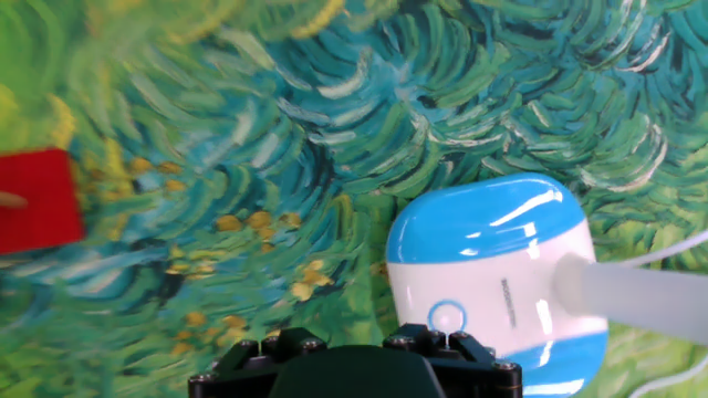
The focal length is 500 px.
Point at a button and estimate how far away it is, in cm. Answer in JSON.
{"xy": [446, 315], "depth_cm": 34.7}
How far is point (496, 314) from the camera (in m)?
0.351
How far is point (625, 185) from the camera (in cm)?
41.3
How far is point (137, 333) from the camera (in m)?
0.331
